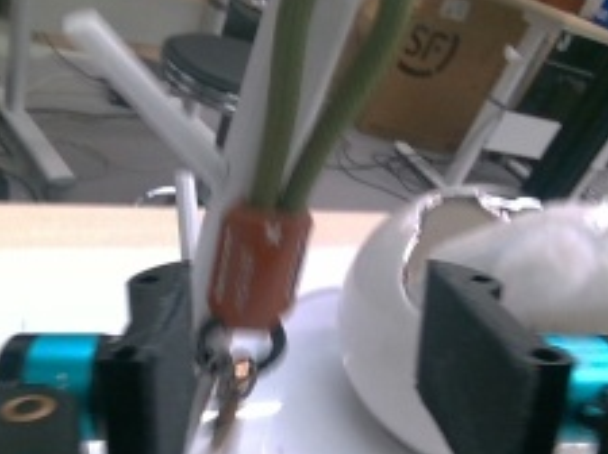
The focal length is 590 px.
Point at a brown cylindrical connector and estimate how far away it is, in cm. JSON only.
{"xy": [258, 268], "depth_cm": 14.0}
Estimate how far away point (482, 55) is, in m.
2.515
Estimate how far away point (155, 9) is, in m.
1.825
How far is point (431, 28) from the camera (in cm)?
245.6
